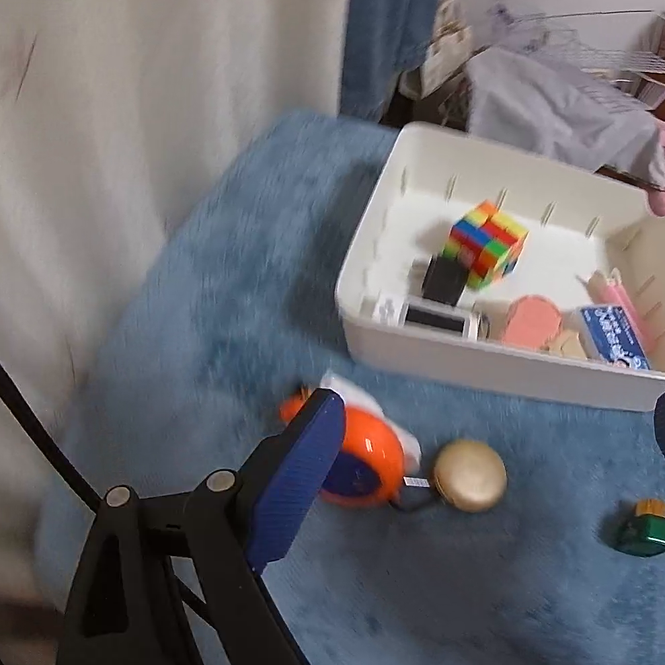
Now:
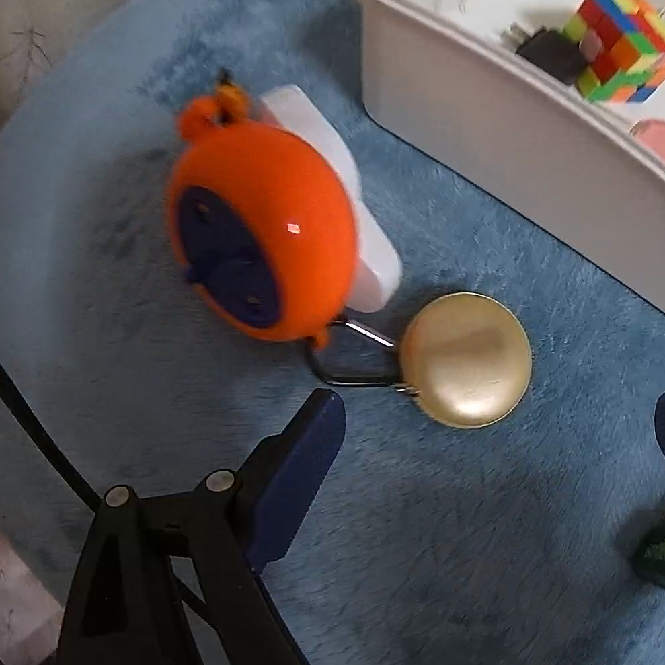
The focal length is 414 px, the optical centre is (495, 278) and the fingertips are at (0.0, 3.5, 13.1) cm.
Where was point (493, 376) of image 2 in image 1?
[487, 478]
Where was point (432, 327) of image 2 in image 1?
[447, 466]
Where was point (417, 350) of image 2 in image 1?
[445, 480]
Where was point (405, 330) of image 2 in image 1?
[433, 473]
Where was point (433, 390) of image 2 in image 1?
[460, 495]
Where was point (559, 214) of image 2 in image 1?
[486, 382]
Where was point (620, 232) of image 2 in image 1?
[521, 381]
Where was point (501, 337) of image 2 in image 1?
[484, 457]
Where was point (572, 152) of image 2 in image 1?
[478, 359]
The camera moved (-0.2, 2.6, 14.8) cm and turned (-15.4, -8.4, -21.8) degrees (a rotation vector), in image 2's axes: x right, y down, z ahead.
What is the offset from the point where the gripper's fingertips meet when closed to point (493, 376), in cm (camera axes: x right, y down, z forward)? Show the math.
Same point in image 1: (487, 478)
Lens distortion: too large to triangulate
Depth ≈ 15.5 cm
Right of the camera = (x − centre x) × depth ÷ focal length = (493 − 495) × 15.5 ÷ 414 = -0.1 cm
Down from the camera = (y − centre y) × depth ÷ focal length = (376 − 278) × 15.5 ÷ 414 = 3.7 cm
From the fingertips = (right, down, depth) − fingertips = (-0.1, 3.7, 15.5) − (0.0, 3.5, 13.1) = (-0.1, 0.2, 2.4) cm
Would closing now pinch that exact spot? no
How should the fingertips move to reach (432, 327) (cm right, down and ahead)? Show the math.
Same point in image 1: (447, 466)
Lens distortion: too large to triangulate
Depth ≈ 15.3 cm
Right of the camera = (x − centre x) × depth ÷ focal length = (432 − 495) × 15.3 ÷ 414 = -2.3 cm
Down from the camera = (y − centre y) × depth ÷ focal length = (327 − 278) × 15.3 ÷ 414 = 1.8 cm
From the fingertips = (right, down, depth) − fingertips = (-2.3, 1.8, 15.3) − (0.0, 3.5, 13.1) = (-2.3, -1.7, 2.2) cm
Would closing now pinch that exact spot? no
